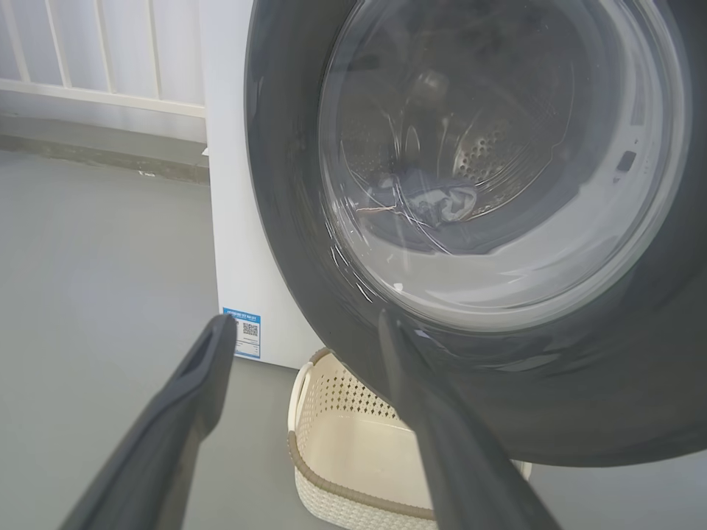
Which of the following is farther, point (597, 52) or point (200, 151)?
point (200, 151)

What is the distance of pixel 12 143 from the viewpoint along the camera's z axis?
111.1 centimetres

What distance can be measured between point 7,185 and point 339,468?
50.80 inches

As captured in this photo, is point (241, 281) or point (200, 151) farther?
point (200, 151)

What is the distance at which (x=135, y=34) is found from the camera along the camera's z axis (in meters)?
1.005

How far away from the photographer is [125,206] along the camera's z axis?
1.000 metres

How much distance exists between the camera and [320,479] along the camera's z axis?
37.3 centimetres

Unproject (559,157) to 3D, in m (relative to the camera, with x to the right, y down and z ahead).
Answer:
(0.235, -0.123, 0.425)

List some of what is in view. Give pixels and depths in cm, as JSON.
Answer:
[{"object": "white railing", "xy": [82, 94], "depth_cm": 109.3}]

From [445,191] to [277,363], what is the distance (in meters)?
0.391

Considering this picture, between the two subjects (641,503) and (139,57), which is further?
(139,57)

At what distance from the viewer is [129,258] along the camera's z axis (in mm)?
810

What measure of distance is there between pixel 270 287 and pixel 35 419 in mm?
401

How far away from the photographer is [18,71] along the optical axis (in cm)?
105.4

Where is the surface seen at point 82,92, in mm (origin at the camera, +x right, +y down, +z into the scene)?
(-911, -585, 1086)

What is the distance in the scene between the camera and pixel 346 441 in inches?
22.07

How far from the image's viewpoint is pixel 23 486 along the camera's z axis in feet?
1.320

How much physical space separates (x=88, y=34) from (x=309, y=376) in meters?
1.282
